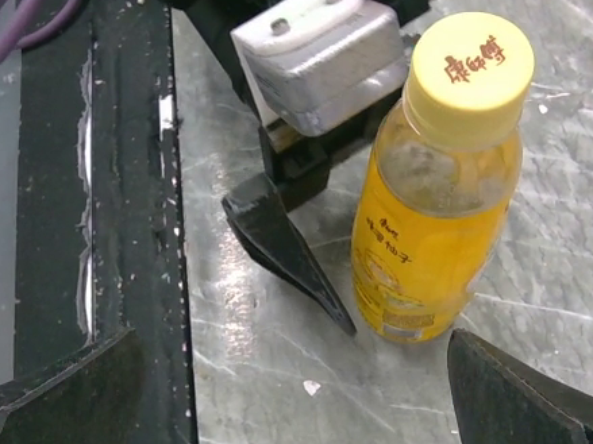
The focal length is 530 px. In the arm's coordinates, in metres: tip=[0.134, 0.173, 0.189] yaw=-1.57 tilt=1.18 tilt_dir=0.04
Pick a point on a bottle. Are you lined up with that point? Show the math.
Bottle: at (427, 235)
Where the gripper would land if lowered straight down: (334, 398)
Gap right in the picture ≈ 0.042 m
Gap up in the picture ≈ 0.041 m
Picture right, in the arm's axes = (cos(yaw), sin(yaw)) = (cos(-1.57), sin(-1.57)) = (0.001, -1.000)
Picture up, in the arm's axes = (-sin(yaw), cos(yaw)) = (1.000, 0.001)
Move = gap right × picture right + gap up × picture up = 0.042 × (0.001, -1.000) + 0.041 × (1.000, 0.001) = (0.041, -0.042) m
Target = tip + move = (0.134, 0.173) + (0.041, -0.042) = (0.175, 0.131) m
Length of the move = √(0.041² + (-0.042)²) = 0.059 m
Lined up (within 0.02 m)? 0.059 ≥ 0.02, so no
